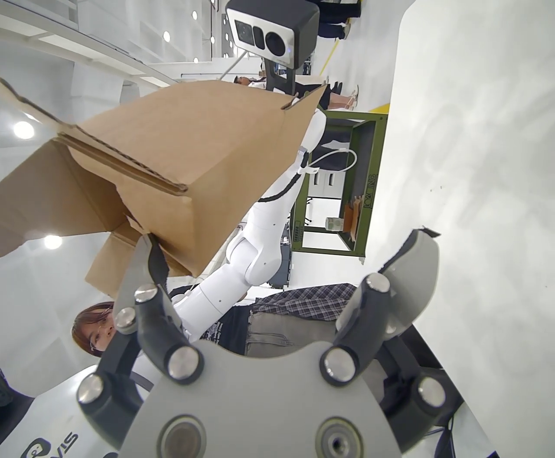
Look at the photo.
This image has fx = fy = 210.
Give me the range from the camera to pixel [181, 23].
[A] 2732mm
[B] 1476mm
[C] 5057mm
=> C
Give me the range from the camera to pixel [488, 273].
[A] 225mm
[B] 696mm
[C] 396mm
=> A
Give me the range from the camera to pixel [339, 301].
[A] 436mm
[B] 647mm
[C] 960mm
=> B
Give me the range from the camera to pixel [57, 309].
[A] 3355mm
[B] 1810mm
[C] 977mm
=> A
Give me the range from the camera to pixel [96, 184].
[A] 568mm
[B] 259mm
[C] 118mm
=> C
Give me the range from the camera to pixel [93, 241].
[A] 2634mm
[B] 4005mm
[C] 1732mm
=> B
